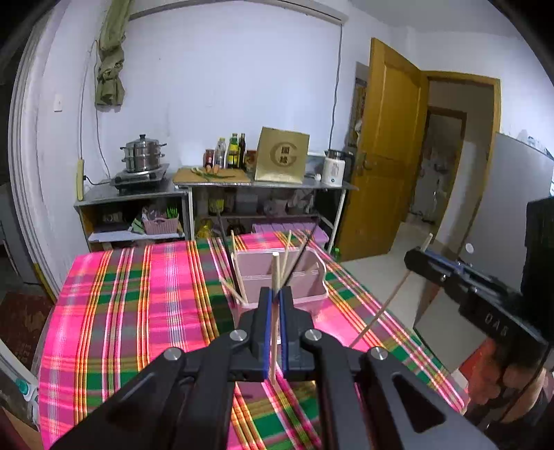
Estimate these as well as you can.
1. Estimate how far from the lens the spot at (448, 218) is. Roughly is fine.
222 centimeters.
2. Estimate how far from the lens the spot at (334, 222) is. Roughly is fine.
153 centimeters.
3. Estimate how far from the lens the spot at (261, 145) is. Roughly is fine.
111 centimeters.
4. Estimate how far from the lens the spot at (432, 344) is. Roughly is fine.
101 centimeters.
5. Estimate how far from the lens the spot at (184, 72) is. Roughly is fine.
105 centimeters.
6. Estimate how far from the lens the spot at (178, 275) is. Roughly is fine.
47 centimeters.
